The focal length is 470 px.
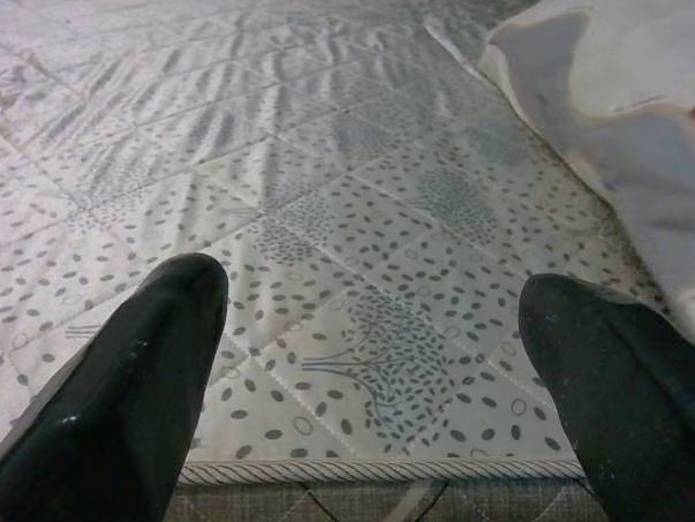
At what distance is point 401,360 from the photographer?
285 millimetres

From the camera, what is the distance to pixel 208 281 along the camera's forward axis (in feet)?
0.297

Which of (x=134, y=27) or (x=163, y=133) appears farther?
(x=134, y=27)

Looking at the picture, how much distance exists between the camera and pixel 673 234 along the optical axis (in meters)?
0.306

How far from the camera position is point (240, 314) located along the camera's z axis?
0.301 m

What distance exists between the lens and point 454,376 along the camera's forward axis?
280 mm

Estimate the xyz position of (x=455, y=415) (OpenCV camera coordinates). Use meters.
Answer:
(0.060, 0.086, 0.262)

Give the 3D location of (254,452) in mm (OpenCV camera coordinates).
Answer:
(-47, 97, 238)

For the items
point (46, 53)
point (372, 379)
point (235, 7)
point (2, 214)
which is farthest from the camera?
point (235, 7)

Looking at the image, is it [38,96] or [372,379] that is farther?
[38,96]

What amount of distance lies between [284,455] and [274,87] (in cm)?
44.7

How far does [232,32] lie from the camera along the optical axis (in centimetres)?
69.3

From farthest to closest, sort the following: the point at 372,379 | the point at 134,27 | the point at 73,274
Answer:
the point at 134,27
the point at 73,274
the point at 372,379

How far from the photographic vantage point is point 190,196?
0.388m

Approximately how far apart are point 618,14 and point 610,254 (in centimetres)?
22.2

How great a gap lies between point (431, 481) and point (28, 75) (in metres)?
0.614

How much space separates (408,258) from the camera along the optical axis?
1.155 ft

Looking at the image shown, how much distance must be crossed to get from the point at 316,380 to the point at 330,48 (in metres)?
0.547

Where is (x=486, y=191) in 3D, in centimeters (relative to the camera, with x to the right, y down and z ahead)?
(12.8, -6.3, 43.1)

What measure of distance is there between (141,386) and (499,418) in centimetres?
24.0

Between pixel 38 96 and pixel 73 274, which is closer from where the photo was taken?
pixel 73 274

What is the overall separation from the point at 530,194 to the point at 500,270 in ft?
0.398

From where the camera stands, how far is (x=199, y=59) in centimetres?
60.9
